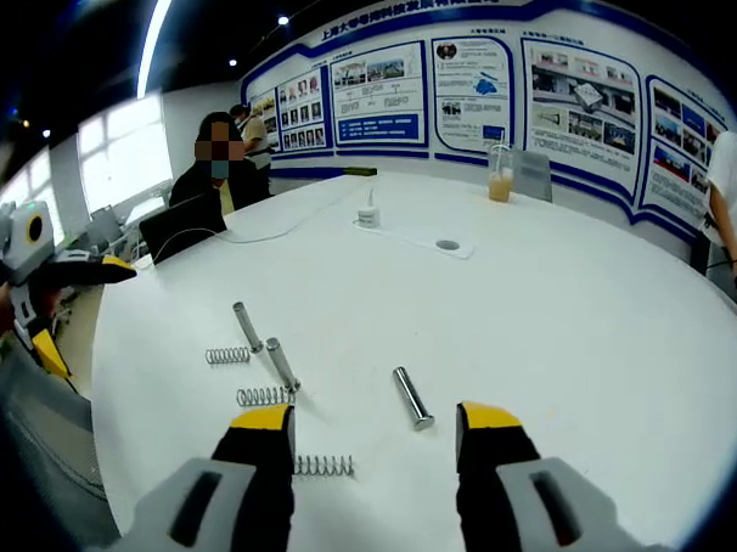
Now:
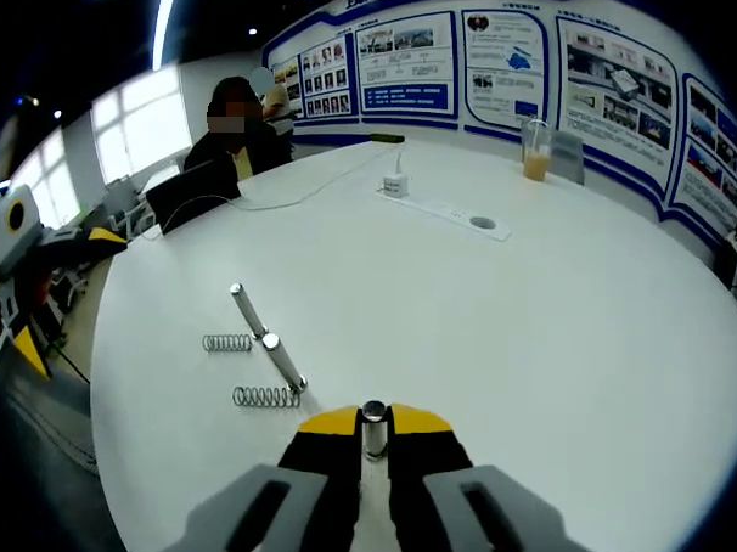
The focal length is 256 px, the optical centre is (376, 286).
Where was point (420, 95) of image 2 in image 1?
[392, 126]
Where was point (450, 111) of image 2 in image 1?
[421, 140]
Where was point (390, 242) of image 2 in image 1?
[366, 267]
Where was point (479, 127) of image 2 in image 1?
[449, 153]
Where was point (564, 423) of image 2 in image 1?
[529, 402]
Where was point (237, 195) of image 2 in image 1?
[223, 228]
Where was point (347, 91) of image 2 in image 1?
[322, 124]
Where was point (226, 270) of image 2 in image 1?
[221, 296]
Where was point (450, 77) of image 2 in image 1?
[420, 106]
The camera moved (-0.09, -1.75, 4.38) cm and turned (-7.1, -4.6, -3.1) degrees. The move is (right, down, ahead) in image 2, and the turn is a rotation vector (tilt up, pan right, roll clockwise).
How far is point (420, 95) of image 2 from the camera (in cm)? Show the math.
In image 1: (392, 126)
Lens distortion: too large to triangulate
Depth by eye: about 184.3 cm
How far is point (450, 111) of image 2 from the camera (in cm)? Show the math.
In image 1: (421, 140)
Lens distortion: too large to triangulate
Depth by eye: about 176.1 cm
